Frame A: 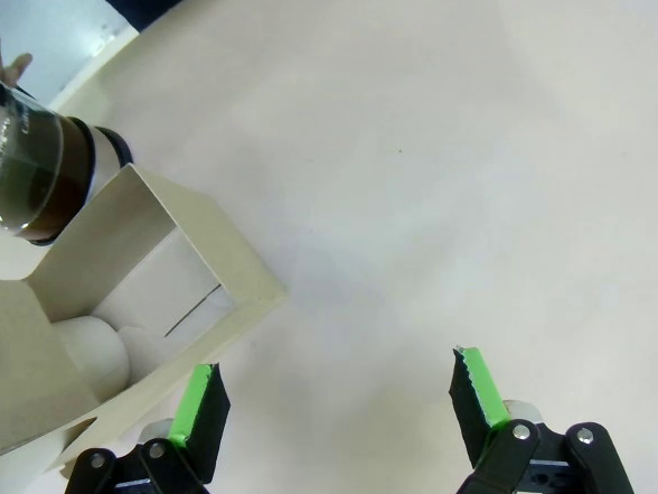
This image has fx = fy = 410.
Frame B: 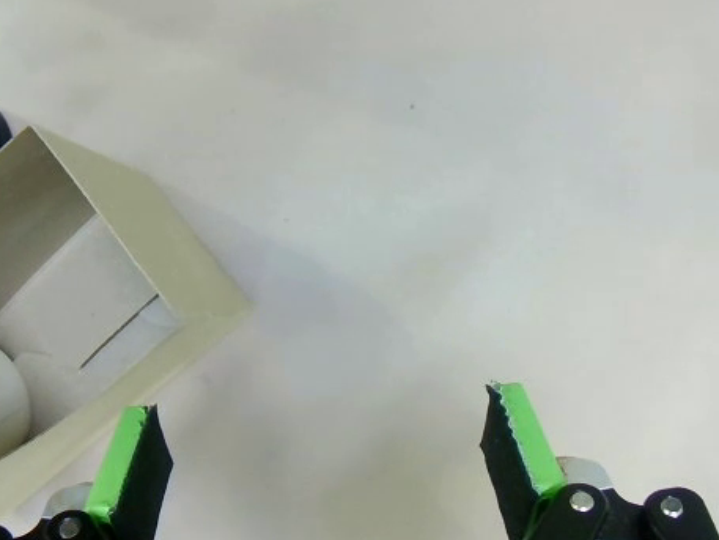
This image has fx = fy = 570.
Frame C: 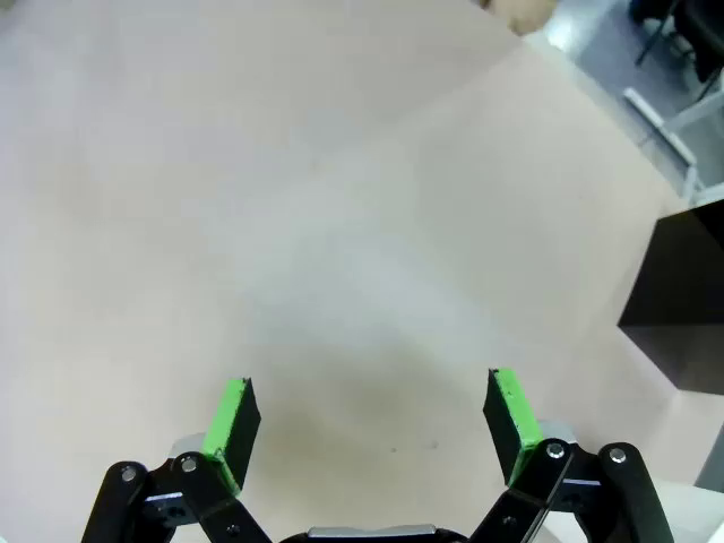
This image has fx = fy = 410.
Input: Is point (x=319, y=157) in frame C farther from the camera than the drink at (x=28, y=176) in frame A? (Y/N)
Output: Y
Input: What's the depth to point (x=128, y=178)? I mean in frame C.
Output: ~0.235m
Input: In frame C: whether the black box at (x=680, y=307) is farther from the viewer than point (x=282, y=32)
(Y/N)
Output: N
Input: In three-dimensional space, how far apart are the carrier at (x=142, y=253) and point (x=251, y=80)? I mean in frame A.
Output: ~0.140m
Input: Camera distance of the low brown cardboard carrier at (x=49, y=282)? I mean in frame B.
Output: ~0.248m
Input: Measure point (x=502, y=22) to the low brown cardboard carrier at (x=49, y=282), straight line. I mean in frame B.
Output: ~0.248m
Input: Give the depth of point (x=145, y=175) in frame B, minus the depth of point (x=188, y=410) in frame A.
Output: 0.142m
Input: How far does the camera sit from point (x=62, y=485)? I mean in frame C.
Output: ~0.212m
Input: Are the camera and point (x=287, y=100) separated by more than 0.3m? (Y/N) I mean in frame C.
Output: N
